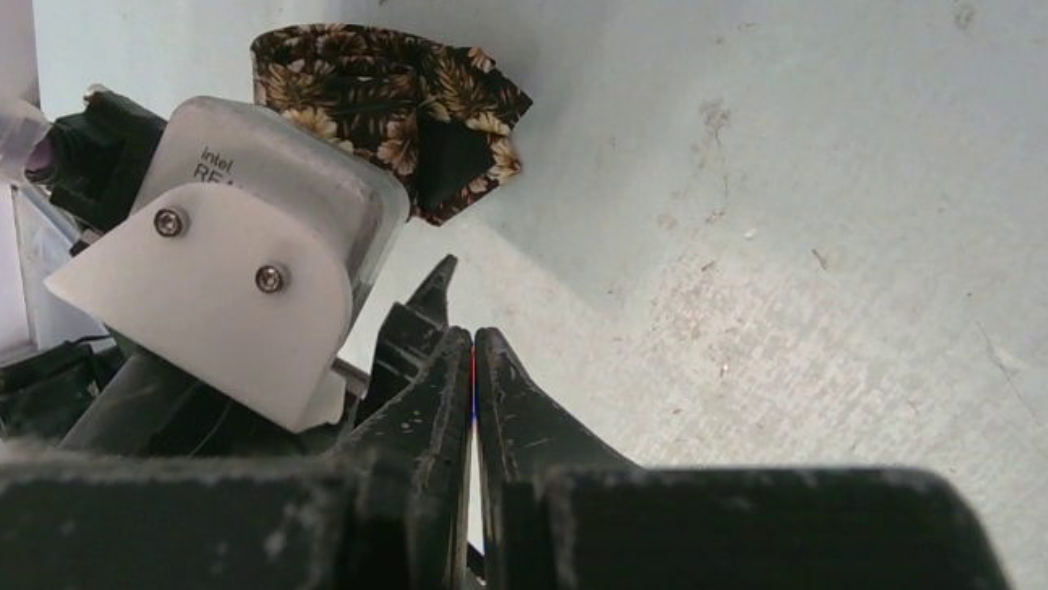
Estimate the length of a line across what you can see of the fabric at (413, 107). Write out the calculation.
Physical size: about 10.7 cm
Edges: (298, 26), (511, 177)
Apparent size = sqrt((511 - 298)^2 + (177 - 26)^2) = 261 px
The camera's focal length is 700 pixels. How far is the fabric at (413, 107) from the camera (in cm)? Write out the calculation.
Distance = focal length * physical size / apparent size = 700 * 10.7 / 261 = 28.7 cm
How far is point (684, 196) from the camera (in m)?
0.24
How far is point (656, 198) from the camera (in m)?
0.25
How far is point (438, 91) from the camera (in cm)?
27.9
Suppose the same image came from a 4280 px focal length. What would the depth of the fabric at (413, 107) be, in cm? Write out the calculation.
Distance = focal length * physical size / apparent size = 4280 * 10.7 / 261 = 175.5 cm
